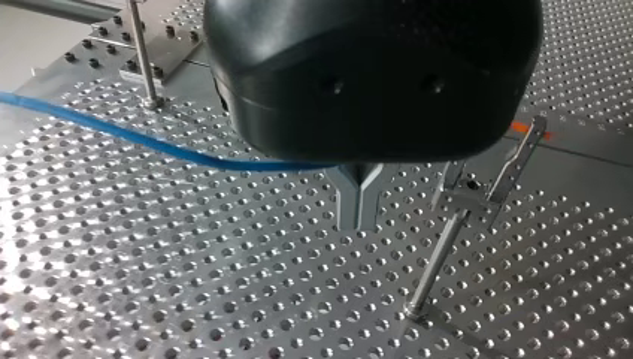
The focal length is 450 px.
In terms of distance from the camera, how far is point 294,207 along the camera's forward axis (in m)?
0.37

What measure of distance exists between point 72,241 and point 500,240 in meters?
0.33

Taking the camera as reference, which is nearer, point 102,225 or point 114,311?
point 114,311

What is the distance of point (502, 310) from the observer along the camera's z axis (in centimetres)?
32.0

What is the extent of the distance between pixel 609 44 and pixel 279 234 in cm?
54.4

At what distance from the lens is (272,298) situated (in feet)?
1.02

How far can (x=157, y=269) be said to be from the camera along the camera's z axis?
31.9 centimetres

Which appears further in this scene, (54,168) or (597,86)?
(597,86)

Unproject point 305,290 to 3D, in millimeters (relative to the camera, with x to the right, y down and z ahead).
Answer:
(-10, 71, 317)

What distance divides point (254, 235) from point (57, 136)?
208 millimetres

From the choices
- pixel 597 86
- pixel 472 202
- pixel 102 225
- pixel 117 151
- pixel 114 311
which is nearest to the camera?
pixel 472 202

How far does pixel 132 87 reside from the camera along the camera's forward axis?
18.19 inches

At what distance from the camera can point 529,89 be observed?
0.52 meters

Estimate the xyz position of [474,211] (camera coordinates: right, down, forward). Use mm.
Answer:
(77, 11, 227)

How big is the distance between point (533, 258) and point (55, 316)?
1.117 feet

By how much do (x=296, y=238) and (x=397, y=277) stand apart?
3.19 inches

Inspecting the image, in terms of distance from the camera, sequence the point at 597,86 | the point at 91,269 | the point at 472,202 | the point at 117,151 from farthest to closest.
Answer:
the point at 597,86 > the point at 117,151 > the point at 91,269 > the point at 472,202

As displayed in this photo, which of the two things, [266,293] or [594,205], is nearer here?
[266,293]

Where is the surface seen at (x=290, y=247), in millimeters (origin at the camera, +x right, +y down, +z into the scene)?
(-23, 44, 346)

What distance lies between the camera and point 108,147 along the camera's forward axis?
400 millimetres

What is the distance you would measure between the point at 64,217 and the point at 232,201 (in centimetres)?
12.5

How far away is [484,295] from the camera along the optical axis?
12.84 inches

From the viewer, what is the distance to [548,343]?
0.997 feet
